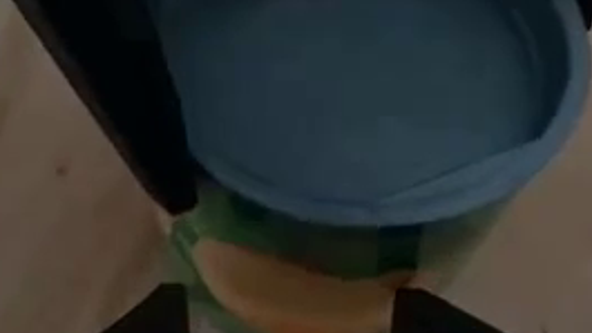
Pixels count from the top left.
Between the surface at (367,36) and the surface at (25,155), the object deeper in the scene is the surface at (25,155).
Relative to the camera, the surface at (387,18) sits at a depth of 0.11 meters.
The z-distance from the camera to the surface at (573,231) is 0.16 meters.
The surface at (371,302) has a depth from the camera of 0.11 meters.
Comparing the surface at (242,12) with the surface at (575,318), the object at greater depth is the surface at (575,318).
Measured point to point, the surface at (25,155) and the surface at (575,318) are 0.12 meters apart.
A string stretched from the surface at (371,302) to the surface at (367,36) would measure 0.04 meters.
